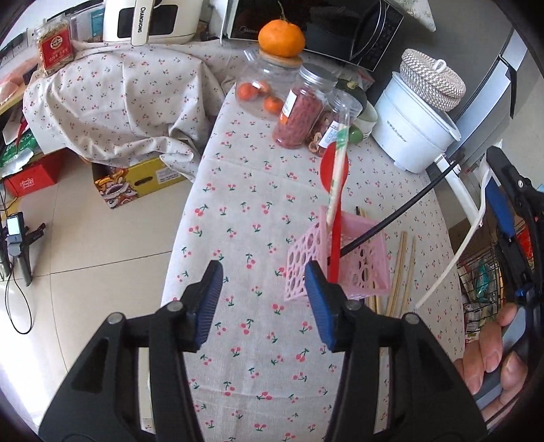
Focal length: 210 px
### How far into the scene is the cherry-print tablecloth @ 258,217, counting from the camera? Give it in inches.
10.8 in

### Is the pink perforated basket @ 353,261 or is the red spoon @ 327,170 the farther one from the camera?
the pink perforated basket

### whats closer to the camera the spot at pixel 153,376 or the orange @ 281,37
the spot at pixel 153,376

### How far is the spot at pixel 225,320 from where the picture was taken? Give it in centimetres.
20.2 cm

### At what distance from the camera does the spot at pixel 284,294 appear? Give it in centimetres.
23.2 cm

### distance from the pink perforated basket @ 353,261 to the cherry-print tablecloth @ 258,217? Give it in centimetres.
13.2 cm

